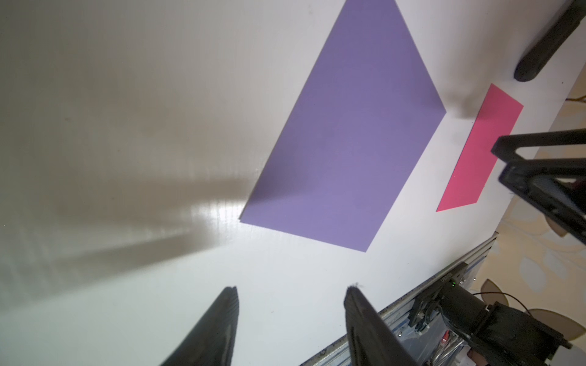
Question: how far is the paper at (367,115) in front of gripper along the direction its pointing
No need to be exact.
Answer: ~8 centimetres

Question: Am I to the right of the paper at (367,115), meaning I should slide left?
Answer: no

